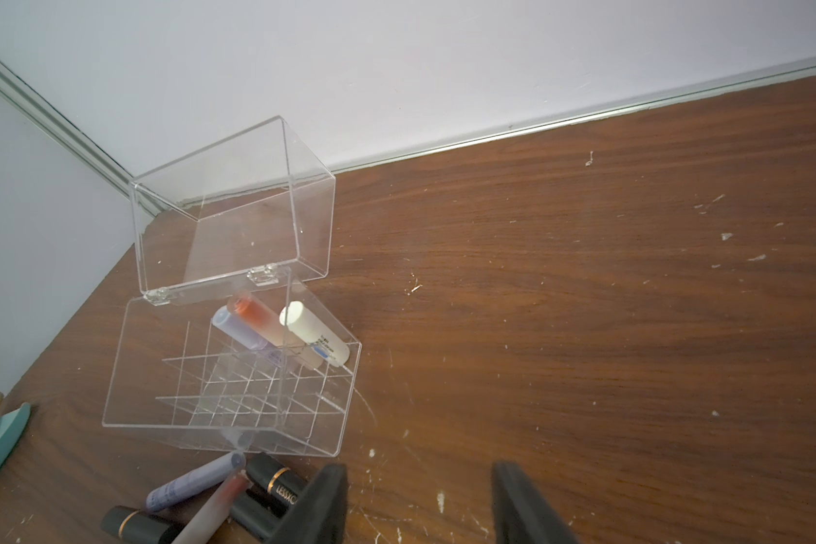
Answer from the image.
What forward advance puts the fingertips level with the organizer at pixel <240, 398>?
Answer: Counting only the direction the gripper points, the organizer at pixel <240, 398> is ahead of the jaw tips by 17.5 cm.
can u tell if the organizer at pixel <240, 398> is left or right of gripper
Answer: The organizer at pixel <240, 398> lies to the gripper's left.
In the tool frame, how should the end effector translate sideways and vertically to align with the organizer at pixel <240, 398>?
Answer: The sideways and vertical offset from the gripper's axis to the organizer at pixel <240, 398> is 15.9 cm to the left and 13.9 cm down.
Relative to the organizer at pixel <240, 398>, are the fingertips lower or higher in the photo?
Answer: In the photo, the fingertips appear lower than the organizer at pixel <240, 398>.
